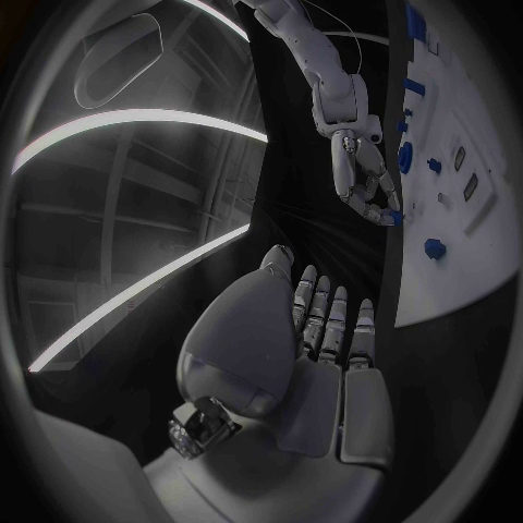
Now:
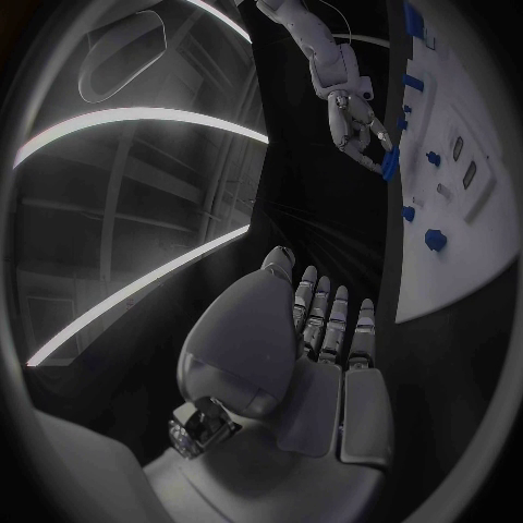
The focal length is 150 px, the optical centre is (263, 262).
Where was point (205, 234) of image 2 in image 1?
[205, 234]
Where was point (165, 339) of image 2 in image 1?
[167, 341]
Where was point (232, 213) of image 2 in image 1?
[232, 212]
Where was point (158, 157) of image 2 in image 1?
[157, 158]
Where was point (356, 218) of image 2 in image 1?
[356, 216]
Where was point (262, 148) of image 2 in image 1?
[261, 147]
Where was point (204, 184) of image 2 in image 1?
[203, 184]
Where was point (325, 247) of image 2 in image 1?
[325, 246]
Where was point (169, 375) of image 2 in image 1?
[169, 375]
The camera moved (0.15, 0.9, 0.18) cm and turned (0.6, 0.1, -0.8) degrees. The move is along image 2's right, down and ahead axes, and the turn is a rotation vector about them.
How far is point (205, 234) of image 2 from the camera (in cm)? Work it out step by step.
Match in image 1: (205, 234)
Lens distortion: small
Without the rotation = (205, 234) rotated by (-0.6, -0.1, 0.8) degrees = (205, 235)
Parallax in y = 235 − 234 = 1 px, too small to triangulate
Depth by eye ≈ 218.0 cm
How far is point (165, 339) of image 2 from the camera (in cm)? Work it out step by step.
Match in image 1: (167, 341)
Lens distortion: too large to triangulate
Depth by eye ≈ 57.8 cm
